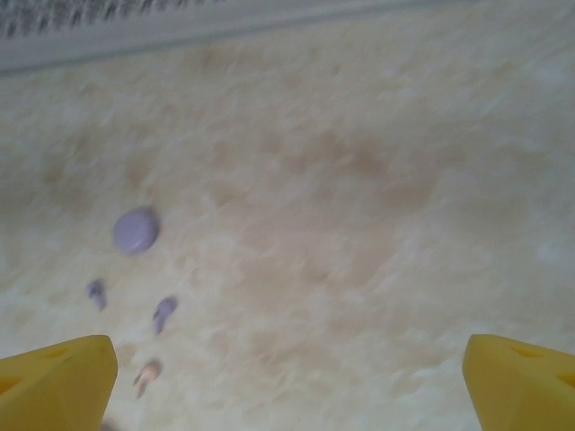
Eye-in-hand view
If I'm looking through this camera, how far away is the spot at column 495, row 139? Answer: 35.4cm
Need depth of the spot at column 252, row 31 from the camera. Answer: 50.1cm
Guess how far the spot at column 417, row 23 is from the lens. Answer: 43.5cm
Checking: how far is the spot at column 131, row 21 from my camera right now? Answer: 52.4cm
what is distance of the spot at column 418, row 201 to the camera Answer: 34.7cm
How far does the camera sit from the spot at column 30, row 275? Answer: 41.8cm
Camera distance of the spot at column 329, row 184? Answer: 37.6cm
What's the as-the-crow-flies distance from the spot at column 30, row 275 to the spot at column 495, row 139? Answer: 54.2cm
